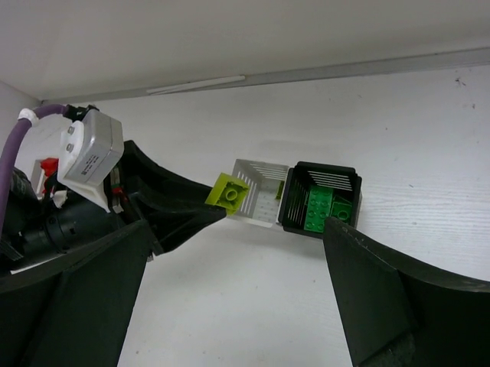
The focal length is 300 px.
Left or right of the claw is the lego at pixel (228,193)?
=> left
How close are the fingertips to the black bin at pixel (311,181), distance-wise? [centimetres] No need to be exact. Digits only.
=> 28
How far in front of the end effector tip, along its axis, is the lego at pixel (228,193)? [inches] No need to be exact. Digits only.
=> 5
